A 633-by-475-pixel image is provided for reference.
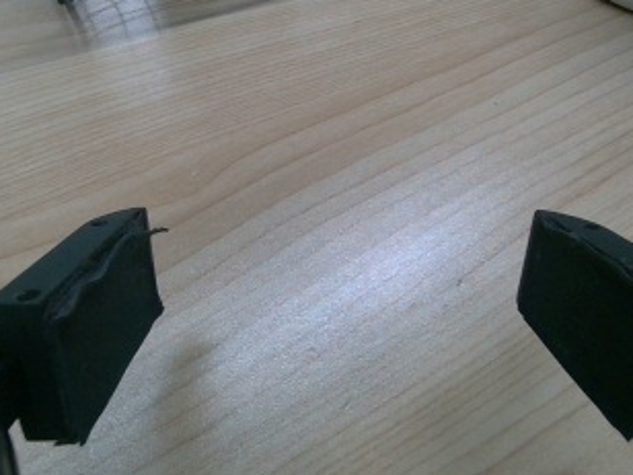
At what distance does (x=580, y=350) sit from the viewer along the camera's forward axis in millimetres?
83

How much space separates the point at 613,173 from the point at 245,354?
0.15 m

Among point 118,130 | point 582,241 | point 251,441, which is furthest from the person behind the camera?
point 118,130

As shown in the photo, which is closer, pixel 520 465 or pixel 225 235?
pixel 520 465

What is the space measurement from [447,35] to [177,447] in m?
0.19

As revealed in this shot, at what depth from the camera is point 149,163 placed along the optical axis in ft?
0.50

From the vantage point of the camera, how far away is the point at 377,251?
143 millimetres

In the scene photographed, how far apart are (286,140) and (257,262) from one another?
5.0 cm

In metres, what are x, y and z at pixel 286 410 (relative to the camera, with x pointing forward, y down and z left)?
(0.117, 0.045, 0.008)

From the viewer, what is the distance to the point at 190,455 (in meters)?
0.11

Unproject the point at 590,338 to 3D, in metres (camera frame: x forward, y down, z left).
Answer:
(0.080, 0.018, -0.049)

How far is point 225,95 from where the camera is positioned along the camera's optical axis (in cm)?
17.2

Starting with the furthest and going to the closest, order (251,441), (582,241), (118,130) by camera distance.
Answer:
(118,130)
(251,441)
(582,241)

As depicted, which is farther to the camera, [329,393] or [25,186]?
[25,186]

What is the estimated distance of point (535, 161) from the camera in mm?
167

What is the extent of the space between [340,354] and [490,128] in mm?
108

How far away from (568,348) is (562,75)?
0.15 meters

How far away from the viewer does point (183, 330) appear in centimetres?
12.5

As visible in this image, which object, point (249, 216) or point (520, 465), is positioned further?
point (249, 216)

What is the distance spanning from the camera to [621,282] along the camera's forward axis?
0.07 metres

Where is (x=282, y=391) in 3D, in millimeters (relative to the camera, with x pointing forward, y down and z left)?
(119, 41, 9)

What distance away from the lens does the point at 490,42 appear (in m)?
0.20
